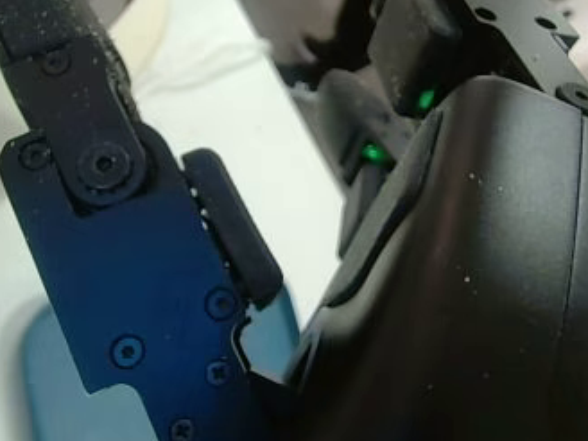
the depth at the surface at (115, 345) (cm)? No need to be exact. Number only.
7
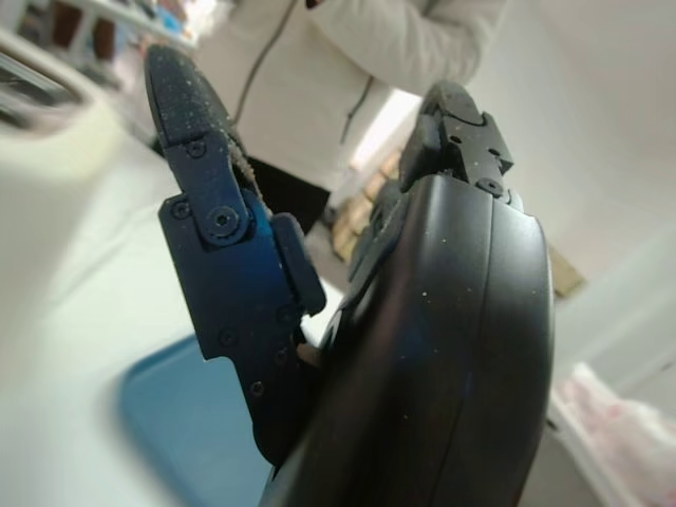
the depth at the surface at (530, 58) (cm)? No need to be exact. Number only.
255
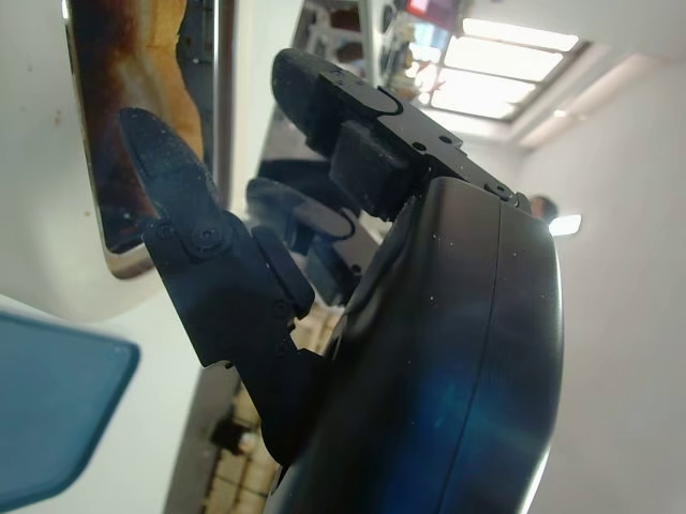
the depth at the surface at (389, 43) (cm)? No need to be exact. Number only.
109
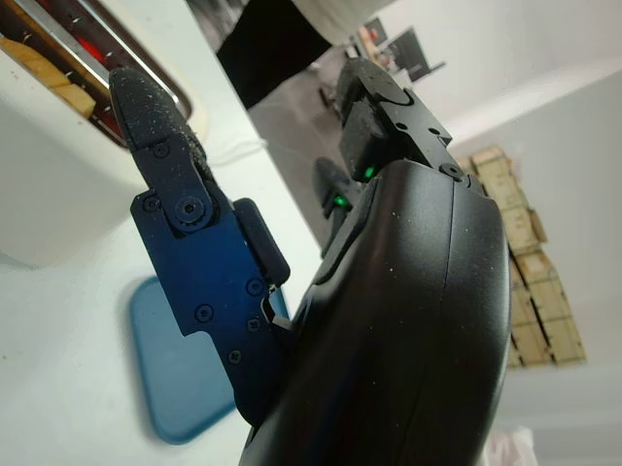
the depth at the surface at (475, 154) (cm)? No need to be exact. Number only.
256
